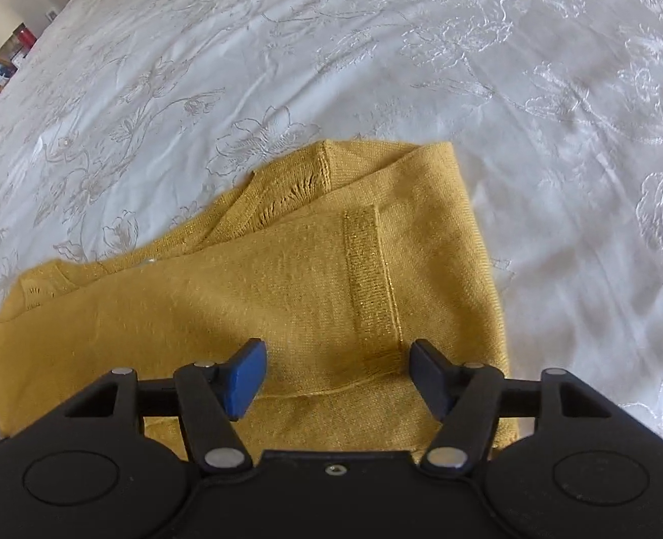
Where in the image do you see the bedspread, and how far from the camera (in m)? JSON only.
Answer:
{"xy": [486, 55], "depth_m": 0.211}

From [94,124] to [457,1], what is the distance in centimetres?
39.6

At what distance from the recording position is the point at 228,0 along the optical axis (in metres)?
0.38

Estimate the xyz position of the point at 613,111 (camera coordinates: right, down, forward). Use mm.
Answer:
(171, -96, 167)

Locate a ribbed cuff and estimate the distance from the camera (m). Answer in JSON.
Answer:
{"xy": [374, 283], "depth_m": 0.166}

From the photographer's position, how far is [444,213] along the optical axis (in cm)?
17.3

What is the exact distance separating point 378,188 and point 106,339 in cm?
19.3

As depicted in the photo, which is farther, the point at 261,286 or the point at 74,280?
the point at 74,280

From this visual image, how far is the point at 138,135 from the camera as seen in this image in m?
0.29

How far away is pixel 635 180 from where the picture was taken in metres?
0.15

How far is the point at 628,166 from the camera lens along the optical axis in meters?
0.15

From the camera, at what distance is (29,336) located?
24.3 centimetres

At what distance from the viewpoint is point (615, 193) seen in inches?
6.04

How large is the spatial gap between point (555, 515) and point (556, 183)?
17.3cm

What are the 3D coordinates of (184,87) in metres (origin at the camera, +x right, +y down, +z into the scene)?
(-0.137, -0.167, 0.300)

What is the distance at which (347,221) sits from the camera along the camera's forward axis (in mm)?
181

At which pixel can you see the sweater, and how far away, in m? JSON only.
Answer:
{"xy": [283, 283], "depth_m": 0.180}

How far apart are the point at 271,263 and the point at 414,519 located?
0.15 meters

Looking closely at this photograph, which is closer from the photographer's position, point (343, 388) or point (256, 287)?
point (343, 388)

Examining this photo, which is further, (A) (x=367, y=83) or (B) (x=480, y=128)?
(A) (x=367, y=83)
